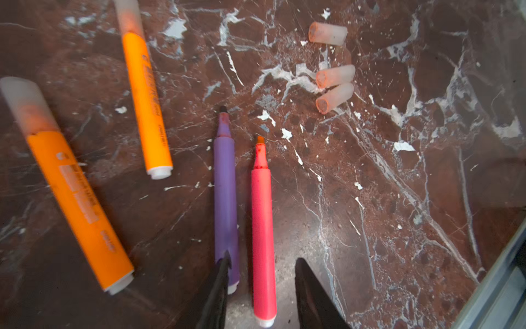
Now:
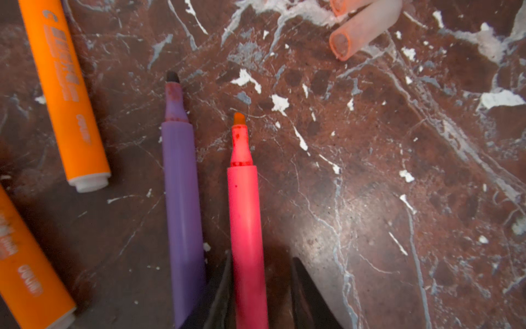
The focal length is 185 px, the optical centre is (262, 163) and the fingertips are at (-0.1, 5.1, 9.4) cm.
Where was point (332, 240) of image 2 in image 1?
[317, 224]
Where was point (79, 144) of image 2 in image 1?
[159, 145]
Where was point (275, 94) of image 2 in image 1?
[284, 128]
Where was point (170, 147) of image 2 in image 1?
[221, 154]
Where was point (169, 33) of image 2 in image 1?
[219, 80]
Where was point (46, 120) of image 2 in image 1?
[121, 125]
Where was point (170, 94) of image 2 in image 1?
[223, 120]
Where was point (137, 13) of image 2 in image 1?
[197, 64]
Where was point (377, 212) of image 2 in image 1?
[342, 206]
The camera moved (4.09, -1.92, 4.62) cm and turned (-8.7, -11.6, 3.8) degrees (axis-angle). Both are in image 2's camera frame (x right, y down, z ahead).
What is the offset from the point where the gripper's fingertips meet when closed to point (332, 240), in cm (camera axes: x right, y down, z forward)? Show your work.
In image 1: (317, 224)
Lens distortion: small
With the camera's turn undone = (317, 224) rotated by (8.7, 11.6, -3.8) degrees = (361, 193)
Parallax in y = 193 − 240 = -47 px
Pixels from centre = 193 − 163 = 30 px
Depth = (focal length × move down − pixels from centre × move ahead) / parallax = (185 × (-1.92) − 30 × 4.62) / (-47) = (-355.2 − 138.6) / (-47) = -493.8 / (-47) = 10.5 cm
Right of the camera ≈ 4.0 cm
Down from the camera ≈ 4.1 cm
From the fingertips = (right, down, depth) − fingertips = (4.0, 4.1, 10.5) − (-0.1, 5.1, 9.4) = (4.1, -1.0, 1.1) cm
Between the fingers? maybe
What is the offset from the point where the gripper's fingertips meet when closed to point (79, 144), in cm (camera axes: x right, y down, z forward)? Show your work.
In image 1: (159, 145)
Lens distortion: small
With the camera's turn undone = (159, 145) rotated by (8.7, 11.6, -3.8) degrees = (200, 124)
Parallax in x = 200 − 79 = 121 px
Pixels from centre = 200 − 262 = -62 px
Depth = (focal length × move right − pixels from centre × move ahead) / parallax = (185 × 4.09 − (-62) × 4.62) / 121 = (756.65 − (-286.44)) / 121 = 1043.09 / 121 = 8.6 cm
Right of the camera = (x − centre x) × depth / focal length = (79 − 262) × 8.6 / 185 = -8.5 cm
Down from the camera = (y − centre y) × depth / focal length = (144 − 163) × 8.6 / 185 = -0.9 cm
From the fingertips = (right, down, depth) − fingertips = (-8.5, -0.9, 8.6) − (-0.1, 5.1, 9.4) = (-8.4, -6.0, -0.8) cm
Between the fingers? no
